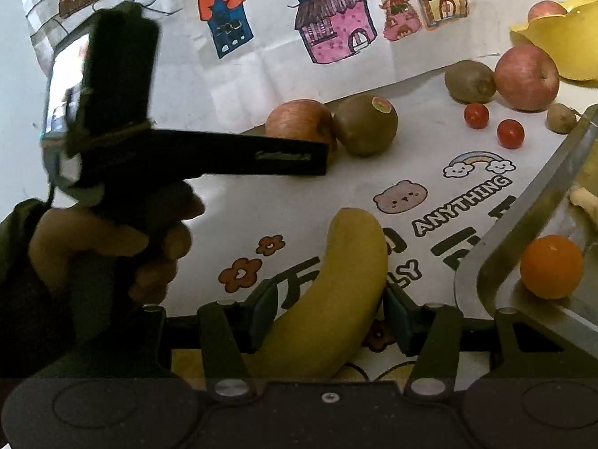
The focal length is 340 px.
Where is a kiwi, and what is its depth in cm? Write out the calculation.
Location: (365, 120)
Endpoints: (333, 125), (397, 125)
Apparent size = 397 − 333 = 64 px
True size ≈ 5.5 cm
Distance from the camera = focal length × true size / apparent size = 340 × 5.5 / 64 = 29.2 cm
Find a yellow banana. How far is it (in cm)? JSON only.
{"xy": [318, 335], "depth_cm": 11.6}
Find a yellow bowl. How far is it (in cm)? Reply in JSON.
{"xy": [584, 33], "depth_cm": 24.4}
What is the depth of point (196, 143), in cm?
14.0
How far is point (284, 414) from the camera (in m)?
0.049
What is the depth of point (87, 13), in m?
0.198
